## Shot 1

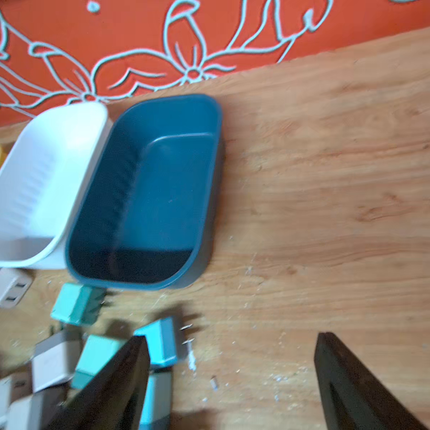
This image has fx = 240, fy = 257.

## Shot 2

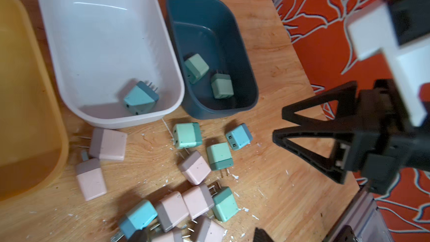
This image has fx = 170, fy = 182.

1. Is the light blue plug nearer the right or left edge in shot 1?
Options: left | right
left
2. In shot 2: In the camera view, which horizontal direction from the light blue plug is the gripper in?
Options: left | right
right
